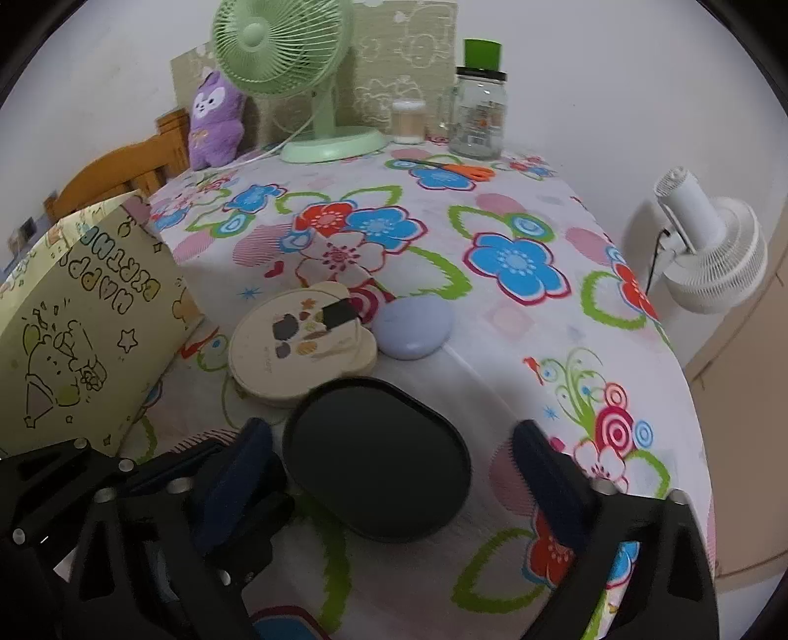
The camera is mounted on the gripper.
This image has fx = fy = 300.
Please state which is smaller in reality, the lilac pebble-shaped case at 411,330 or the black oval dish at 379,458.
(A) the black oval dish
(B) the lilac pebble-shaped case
B
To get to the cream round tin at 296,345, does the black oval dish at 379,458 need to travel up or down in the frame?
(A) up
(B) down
A
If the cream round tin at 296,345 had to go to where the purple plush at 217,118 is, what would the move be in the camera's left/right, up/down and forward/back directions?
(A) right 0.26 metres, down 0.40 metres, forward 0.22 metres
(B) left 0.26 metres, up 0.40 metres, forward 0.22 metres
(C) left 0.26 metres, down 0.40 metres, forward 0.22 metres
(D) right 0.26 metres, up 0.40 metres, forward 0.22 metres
B
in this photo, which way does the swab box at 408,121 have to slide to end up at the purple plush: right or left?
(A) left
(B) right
A
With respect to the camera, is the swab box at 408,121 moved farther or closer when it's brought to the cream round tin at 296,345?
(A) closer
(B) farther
A
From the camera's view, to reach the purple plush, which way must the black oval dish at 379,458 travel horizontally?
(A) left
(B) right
A
